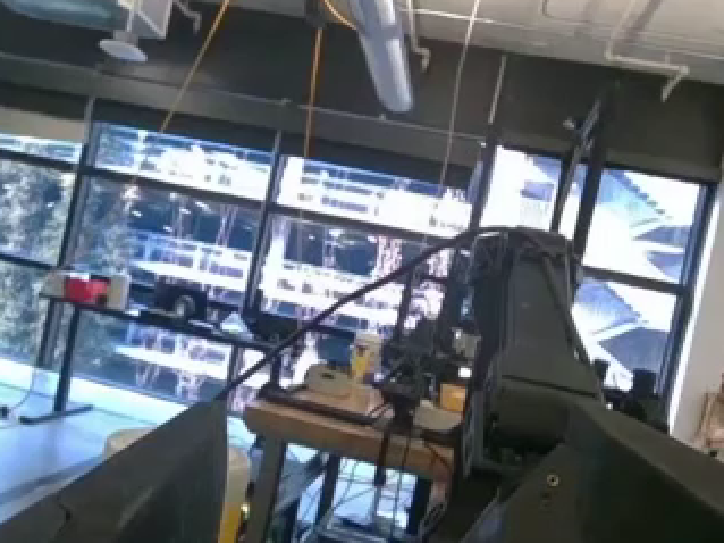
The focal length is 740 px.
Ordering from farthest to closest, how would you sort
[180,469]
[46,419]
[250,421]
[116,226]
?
1. [116,226]
2. [46,419]
3. [250,421]
4. [180,469]

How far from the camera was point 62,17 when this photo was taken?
485.0 cm

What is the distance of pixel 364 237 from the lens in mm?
4660

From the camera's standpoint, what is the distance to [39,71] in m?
5.01

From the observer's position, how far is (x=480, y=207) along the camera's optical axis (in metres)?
4.60

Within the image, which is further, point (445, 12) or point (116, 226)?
point (116, 226)

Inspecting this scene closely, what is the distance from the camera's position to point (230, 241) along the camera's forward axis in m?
4.76

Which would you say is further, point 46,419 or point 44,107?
point 44,107

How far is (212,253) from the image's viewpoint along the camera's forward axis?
4763 millimetres

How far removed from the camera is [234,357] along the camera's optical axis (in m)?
4.58

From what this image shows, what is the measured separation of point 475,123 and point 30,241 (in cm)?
303.6

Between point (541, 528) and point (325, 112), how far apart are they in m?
4.61

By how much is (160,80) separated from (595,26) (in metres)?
2.76

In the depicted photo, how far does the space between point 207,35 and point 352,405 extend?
3.51 m

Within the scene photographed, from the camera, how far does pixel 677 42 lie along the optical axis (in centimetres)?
417.3

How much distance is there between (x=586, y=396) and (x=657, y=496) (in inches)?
13.59

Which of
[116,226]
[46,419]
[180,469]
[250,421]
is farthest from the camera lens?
[116,226]

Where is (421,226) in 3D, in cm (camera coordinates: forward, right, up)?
(463.9, 36.5, 27.9)

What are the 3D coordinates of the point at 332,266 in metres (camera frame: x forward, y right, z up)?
(4.655, -0.190, 0.024)

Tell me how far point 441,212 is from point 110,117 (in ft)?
7.59

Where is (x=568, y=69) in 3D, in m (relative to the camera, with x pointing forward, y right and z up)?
(4.620, 1.273, 1.244)

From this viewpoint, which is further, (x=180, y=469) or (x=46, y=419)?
(x=46, y=419)

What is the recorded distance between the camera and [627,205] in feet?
14.81
